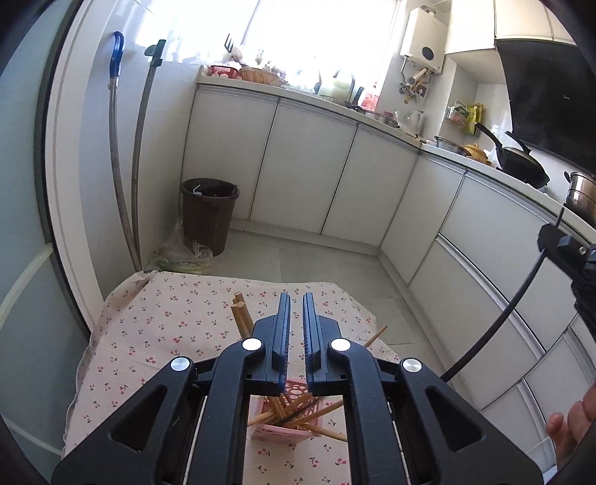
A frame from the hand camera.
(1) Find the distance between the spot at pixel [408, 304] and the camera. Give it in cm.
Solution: approximately 107.2 cm
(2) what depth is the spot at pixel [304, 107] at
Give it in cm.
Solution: approximately 93.7 cm
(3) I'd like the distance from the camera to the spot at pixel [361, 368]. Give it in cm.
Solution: approximately 6.5 cm
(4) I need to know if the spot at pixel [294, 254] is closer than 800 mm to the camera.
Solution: no
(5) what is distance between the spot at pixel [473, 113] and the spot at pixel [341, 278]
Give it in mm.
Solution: approximately 1475 mm
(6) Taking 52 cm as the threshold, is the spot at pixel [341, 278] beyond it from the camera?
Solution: yes
